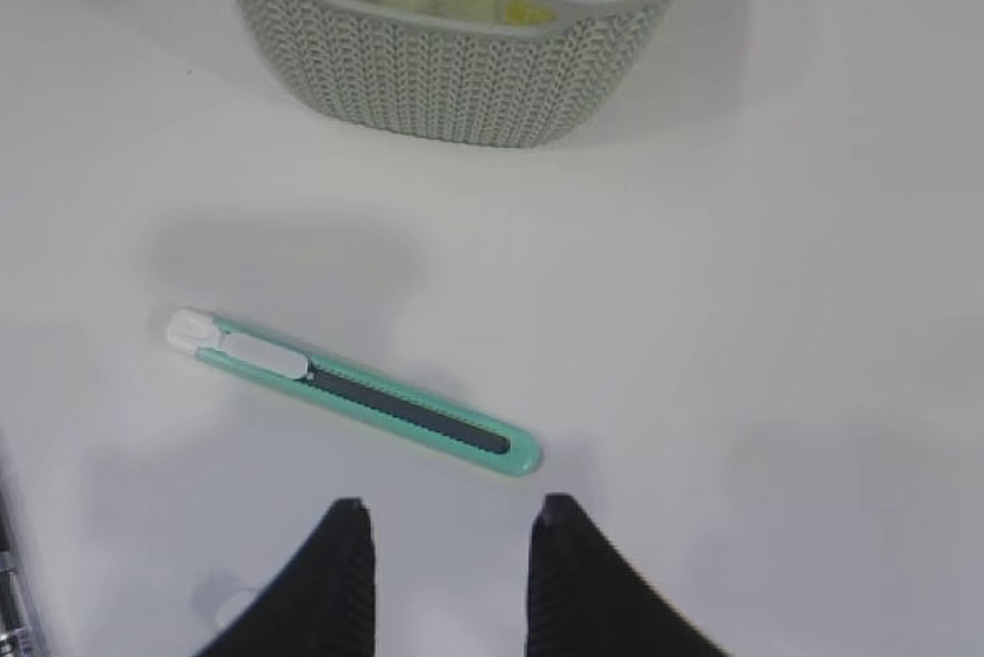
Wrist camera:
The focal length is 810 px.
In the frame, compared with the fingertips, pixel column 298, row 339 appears higher.
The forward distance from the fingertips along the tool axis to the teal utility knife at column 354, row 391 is 139mm.
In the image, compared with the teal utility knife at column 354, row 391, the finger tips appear lower.
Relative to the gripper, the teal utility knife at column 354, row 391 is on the left.
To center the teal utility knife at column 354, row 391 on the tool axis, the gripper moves 28mm left and 50mm down.
